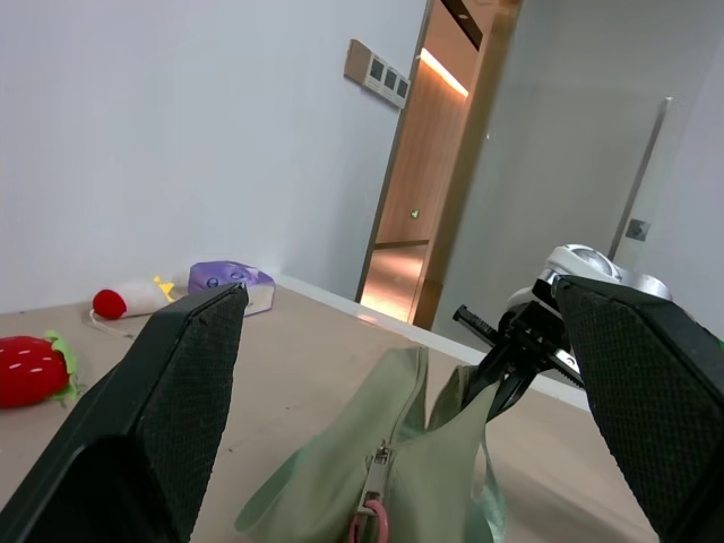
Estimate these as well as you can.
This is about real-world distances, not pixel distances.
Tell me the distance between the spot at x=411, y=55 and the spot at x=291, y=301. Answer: Approx. 89.3 centimeters.
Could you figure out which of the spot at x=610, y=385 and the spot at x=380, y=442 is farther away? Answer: The spot at x=380, y=442.
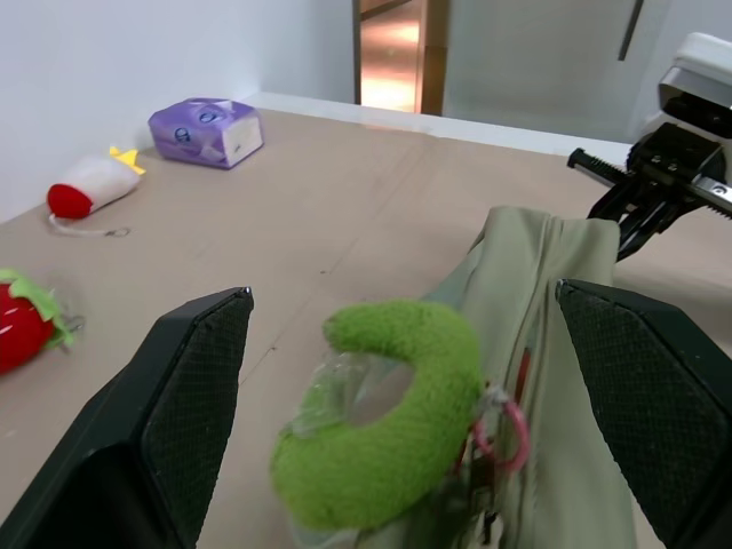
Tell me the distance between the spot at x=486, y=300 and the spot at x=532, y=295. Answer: Approx. 2.2 centimeters.
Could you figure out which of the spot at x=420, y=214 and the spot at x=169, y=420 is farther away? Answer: The spot at x=420, y=214.
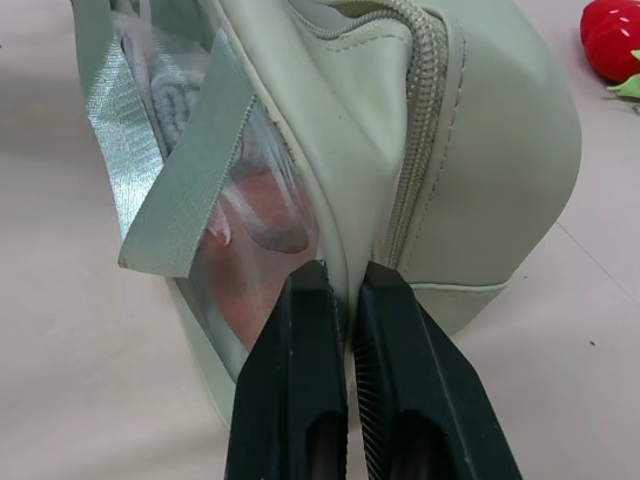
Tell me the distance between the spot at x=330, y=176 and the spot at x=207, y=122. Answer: Approx. 4.0 centimeters.
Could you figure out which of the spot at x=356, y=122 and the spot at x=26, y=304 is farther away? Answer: The spot at x=26, y=304.
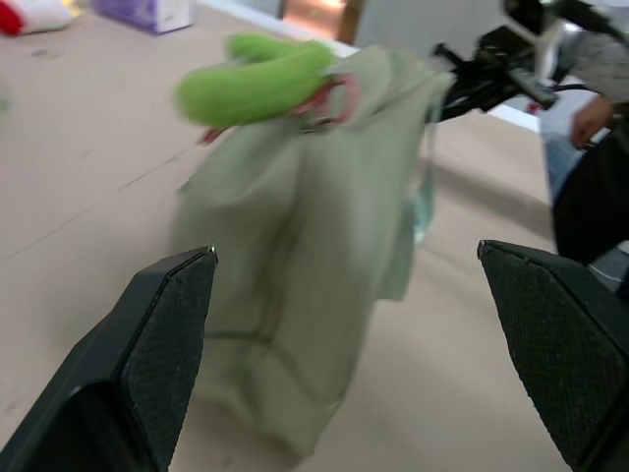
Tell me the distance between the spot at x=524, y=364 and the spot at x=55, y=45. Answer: Approx. 60.9 centimeters.
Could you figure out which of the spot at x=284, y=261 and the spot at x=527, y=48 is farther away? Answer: The spot at x=527, y=48.
